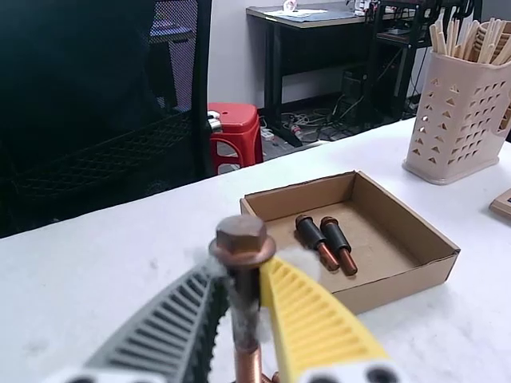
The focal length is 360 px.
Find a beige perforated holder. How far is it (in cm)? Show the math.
Location: (467, 112)
Opposite edges: (448, 182), (476, 64)
Span in the image = √((476 − 448)² + (182 − 64)²) = 121 px
Actual span ≈ 15.3 cm
Distance from the camera = focal length × actual span / span in the image = 360 × 15.3 / 121 = 45.5 cm
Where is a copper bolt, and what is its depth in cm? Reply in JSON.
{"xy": [241, 236], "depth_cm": 11.7}
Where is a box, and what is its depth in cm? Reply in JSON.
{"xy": [399, 279], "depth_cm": 30.3}
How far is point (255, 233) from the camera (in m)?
0.117
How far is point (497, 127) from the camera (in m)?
0.475
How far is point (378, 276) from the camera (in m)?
0.345
